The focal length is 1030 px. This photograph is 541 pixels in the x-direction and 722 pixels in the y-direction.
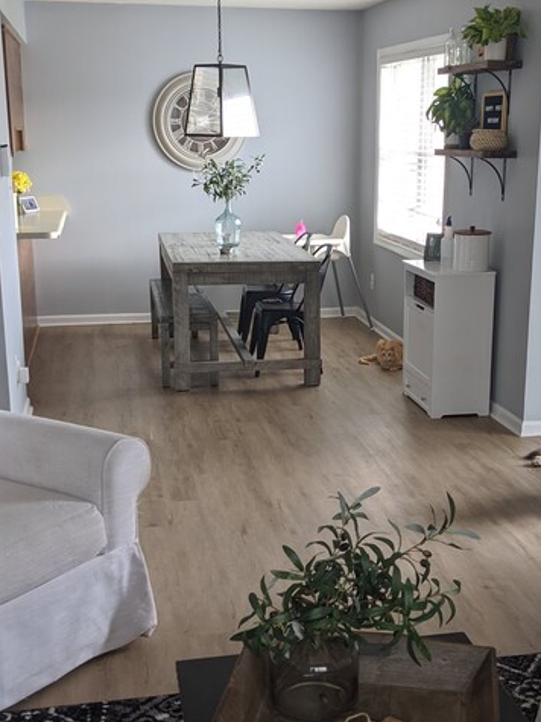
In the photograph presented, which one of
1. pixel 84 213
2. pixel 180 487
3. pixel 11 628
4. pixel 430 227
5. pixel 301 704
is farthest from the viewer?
pixel 84 213

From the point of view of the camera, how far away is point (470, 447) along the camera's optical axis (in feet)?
16.2

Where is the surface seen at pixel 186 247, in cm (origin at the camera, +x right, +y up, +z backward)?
(-52, 71, -646)

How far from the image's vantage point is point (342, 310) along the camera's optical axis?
856cm

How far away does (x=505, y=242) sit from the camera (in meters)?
5.20

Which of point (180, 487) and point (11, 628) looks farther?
point (180, 487)

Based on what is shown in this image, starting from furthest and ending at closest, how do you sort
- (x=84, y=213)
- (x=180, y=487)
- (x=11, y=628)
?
(x=84, y=213), (x=180, y=487), (x=11, y=628)

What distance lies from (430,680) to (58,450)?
1.38m

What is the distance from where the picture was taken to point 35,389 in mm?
6086

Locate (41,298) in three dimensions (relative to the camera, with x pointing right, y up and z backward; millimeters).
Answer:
(-1765, 481, -8133)

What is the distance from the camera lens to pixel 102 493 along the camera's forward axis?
2883 millimetres

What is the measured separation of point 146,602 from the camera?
3.00 meters

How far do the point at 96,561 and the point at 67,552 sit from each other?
138 millimetres

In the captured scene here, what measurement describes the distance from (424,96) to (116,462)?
4.70m

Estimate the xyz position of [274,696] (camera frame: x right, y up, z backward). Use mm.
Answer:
(8, -631, -1929)

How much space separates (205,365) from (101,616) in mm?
3264

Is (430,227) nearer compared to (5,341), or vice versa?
(5,341)

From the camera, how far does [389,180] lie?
7656mm

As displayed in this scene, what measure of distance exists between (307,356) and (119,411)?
4.04ft

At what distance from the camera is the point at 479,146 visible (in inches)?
200

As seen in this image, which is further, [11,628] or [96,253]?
[96,253]

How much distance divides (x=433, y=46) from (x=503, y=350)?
2180 mm

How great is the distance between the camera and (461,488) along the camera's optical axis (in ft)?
14.3
